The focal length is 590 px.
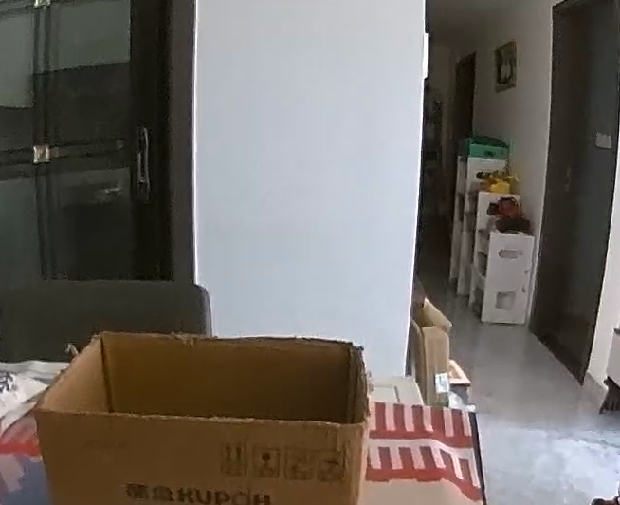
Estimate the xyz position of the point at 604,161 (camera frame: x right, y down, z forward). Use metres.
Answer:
(1.494, -0.540, 2.737)

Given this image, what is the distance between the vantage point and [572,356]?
292.2 cm

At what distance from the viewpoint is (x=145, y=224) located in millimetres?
1636

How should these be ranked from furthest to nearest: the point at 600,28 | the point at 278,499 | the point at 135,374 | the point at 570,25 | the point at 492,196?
the point at 492,196 > the point at 570,25 > the point at 600,28 > the point at 135,374 > the point at 278,499

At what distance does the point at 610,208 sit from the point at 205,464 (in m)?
2.79

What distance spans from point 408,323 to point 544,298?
215.7cm

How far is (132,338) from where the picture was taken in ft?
1.60

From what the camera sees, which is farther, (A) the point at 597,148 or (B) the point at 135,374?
(A) the point at 597,148

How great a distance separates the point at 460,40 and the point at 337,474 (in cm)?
526.6

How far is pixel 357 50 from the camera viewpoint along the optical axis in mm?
1464

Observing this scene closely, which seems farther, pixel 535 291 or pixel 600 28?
pixel 535 291

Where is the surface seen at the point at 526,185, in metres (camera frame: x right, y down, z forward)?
(1.425, -0.498, 3.716)

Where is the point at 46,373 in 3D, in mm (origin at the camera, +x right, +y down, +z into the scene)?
(-385, 162, 782)

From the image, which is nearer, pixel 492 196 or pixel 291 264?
pixel 291 264

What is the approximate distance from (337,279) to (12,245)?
1.02m

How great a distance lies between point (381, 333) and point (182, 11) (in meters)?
1.03

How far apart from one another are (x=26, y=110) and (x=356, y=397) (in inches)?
62.11

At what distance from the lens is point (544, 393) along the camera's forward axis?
8.338ft

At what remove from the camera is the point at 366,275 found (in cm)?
157.2

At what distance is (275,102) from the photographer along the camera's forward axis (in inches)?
58.70

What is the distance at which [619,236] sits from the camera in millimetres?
2404

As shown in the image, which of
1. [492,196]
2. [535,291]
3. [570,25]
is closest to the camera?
[570,25]

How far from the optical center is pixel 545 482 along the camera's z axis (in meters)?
1.79
